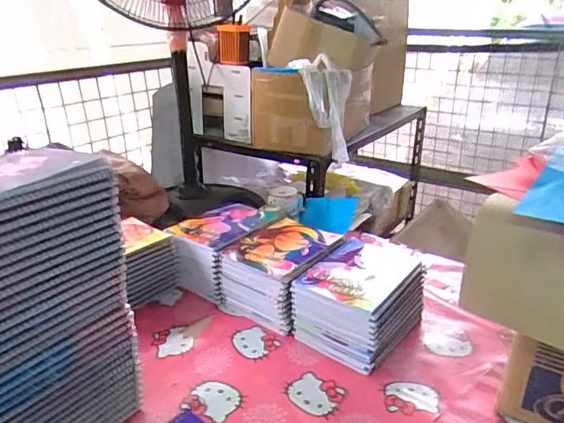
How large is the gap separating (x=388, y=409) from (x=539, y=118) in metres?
1.392

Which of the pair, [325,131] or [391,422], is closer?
[391,422]

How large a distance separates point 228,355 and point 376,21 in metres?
0.960

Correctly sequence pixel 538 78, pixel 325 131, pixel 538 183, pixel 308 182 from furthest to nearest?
pixel 538 78 > pixel 308 182 > pixel 325 131 > pixel 538 183

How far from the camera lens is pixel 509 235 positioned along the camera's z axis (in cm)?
54.8

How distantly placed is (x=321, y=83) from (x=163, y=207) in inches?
19.96

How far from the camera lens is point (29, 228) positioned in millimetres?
496

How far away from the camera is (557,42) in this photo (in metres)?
1.516

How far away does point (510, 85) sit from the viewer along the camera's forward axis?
5.474 ft

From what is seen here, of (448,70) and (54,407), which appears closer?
(54,407)

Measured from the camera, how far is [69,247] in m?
0.540

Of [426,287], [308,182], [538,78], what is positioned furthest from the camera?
[538,78]

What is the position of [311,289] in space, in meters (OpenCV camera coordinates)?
(0.048, 0.129, 0.771)

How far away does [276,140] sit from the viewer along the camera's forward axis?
4.319 feet

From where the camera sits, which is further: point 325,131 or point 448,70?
point 448,70

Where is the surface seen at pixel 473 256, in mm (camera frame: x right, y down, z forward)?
(235, 56, 577)

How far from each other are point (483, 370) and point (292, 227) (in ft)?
1.406

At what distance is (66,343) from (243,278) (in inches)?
13.68

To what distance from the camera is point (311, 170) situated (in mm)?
1282

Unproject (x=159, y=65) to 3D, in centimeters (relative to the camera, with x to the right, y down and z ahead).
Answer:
(-35.9, -42.6, 138.7)

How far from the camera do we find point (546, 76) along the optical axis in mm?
1578

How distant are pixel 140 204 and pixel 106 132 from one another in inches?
11.40

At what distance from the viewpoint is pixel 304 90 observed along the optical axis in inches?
45.71
